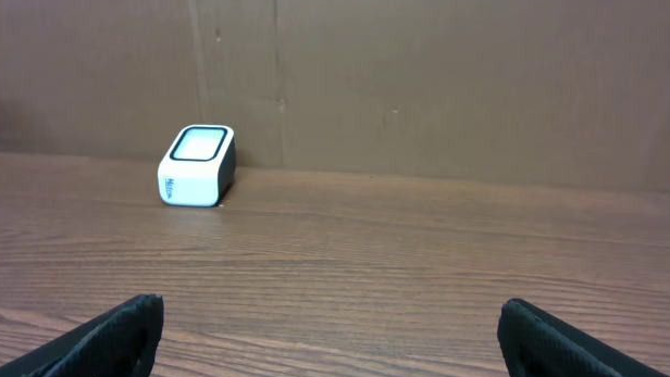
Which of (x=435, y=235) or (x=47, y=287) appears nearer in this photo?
(x=47, y=287)

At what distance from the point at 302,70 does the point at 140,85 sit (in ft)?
0.976

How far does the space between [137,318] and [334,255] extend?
1.110ft

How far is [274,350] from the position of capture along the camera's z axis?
297 mm

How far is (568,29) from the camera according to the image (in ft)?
1.626

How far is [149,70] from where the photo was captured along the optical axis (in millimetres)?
604

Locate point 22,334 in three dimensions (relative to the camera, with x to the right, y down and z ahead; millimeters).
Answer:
(-276, 129, 308)

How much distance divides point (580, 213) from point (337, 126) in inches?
15.39

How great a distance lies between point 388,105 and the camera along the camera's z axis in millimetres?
576

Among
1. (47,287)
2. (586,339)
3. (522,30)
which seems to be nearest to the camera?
(586,339)

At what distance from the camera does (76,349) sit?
6.5 centimetres

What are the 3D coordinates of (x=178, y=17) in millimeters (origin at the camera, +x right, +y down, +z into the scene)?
(-252, -275, 560)

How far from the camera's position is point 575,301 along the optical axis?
35.5 centimetres

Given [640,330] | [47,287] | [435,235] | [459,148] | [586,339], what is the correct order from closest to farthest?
[586,339] < [640,330] < [47,287] < [435,235] < [459,148]

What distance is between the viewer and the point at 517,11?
0.494 metres

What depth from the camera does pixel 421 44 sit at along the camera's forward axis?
1.737ft

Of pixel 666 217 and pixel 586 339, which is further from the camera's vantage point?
pixel 666 217

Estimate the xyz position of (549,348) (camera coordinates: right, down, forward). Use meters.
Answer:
(0.045, 0.033, 0.074)

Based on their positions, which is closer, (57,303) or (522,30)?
(57,303)

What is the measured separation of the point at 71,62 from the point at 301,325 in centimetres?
63.7

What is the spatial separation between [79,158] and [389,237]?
0.623m

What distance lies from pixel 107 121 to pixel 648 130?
0.923m

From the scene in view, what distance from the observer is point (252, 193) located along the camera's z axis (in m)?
0.555
